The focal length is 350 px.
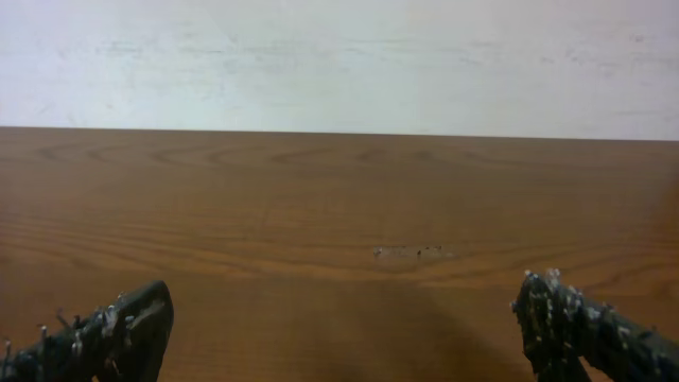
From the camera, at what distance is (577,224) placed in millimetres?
388

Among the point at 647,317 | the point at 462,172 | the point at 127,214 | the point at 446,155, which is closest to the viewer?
the point at 647,317

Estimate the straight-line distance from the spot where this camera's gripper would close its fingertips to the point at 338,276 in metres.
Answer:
0.237

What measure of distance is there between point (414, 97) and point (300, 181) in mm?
249

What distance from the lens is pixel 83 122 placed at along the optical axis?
2.109 ft

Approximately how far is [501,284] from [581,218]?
6.60 inches

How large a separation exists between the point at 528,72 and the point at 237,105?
0.483 meters

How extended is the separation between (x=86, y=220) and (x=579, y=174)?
0.648m

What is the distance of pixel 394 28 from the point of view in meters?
0.524

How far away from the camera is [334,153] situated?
0.548 meters

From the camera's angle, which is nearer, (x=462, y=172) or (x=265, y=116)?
(x=462, y=172)

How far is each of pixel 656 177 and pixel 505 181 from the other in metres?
0.213

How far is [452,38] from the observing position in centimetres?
52.5

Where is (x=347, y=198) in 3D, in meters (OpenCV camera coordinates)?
(0.014, 0.012, 0.438)

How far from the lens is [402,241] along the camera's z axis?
367 mm

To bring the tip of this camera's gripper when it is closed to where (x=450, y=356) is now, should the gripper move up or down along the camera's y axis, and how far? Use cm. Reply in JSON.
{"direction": "down", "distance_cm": 9.0}

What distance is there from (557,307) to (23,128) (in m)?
0.877

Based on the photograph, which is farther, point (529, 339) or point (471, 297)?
point (471, 297)

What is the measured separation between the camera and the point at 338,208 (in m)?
0.420

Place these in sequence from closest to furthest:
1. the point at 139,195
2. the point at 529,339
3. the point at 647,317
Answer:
the point at 529,339
the point at 647,317
the point at 139,195

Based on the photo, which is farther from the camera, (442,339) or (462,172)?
(462,172)

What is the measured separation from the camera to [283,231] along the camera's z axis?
0.384 meters

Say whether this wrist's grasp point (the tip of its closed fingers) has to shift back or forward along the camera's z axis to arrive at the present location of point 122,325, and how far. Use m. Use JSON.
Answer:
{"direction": "back", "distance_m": 0.022}

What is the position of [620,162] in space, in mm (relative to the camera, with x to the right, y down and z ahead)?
(423, -39, 508)

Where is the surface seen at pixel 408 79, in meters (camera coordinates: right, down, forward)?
(0.118, -0.179, 0.558)

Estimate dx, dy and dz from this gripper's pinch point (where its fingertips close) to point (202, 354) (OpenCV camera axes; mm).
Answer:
(-102, 91, 165)

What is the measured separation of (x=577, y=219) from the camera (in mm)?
396
